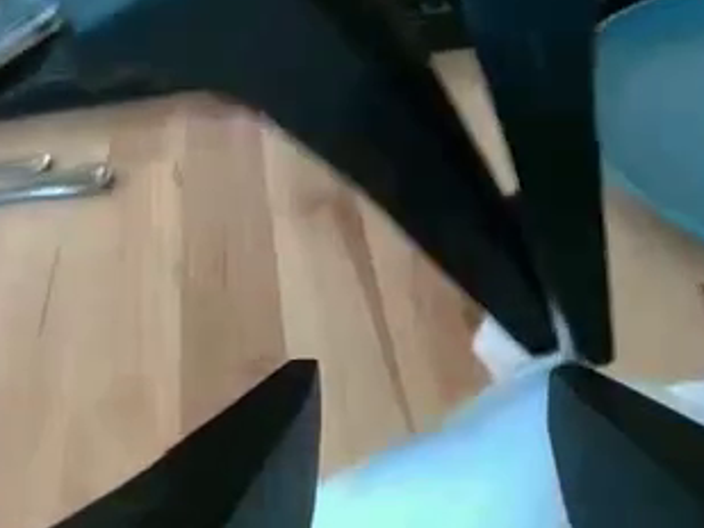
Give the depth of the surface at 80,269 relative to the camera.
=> 14.6 inches.
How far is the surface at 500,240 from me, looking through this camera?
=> 4.0 inches.
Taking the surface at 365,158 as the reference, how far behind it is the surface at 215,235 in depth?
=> 11.1 inches.
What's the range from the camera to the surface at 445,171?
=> 3.8 inches.
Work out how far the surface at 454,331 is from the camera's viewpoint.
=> 12.4 inches.
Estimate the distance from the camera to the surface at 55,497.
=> 10.9 inches.
